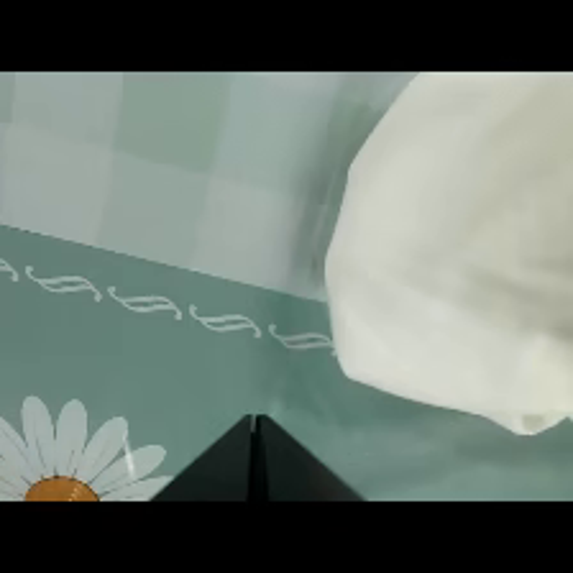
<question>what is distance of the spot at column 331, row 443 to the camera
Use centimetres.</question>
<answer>28.6 cm.</answer>
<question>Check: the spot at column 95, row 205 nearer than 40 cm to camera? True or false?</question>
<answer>True</answer>
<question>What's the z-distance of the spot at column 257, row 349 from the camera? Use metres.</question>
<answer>It's roughly 0.269 m from the lens.</answer>
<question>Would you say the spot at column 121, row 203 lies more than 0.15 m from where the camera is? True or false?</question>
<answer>True</answer>
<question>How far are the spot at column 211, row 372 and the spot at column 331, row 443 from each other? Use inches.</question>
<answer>Just about 2.7 in.</answer>
